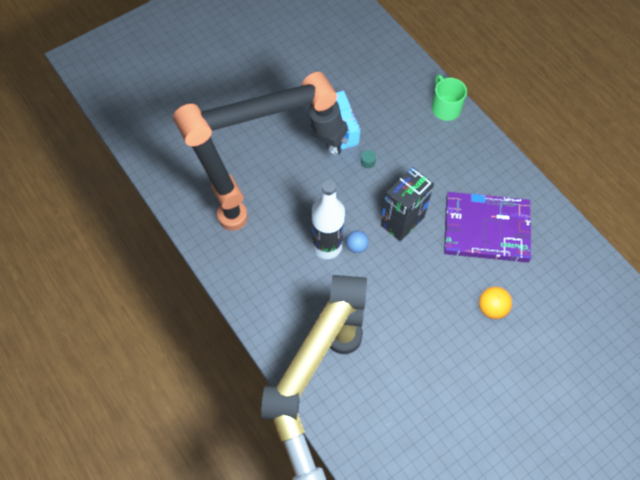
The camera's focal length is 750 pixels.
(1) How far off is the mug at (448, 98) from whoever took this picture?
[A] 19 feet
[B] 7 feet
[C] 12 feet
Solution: B
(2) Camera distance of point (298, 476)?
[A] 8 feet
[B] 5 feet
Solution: B
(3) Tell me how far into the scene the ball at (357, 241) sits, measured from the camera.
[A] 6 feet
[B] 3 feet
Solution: A
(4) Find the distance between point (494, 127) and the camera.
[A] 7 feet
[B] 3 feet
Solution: A
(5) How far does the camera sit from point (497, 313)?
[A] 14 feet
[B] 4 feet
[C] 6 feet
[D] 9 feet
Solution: C
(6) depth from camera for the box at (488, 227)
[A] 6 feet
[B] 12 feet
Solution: A
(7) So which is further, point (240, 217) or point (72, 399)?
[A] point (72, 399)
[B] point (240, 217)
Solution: A
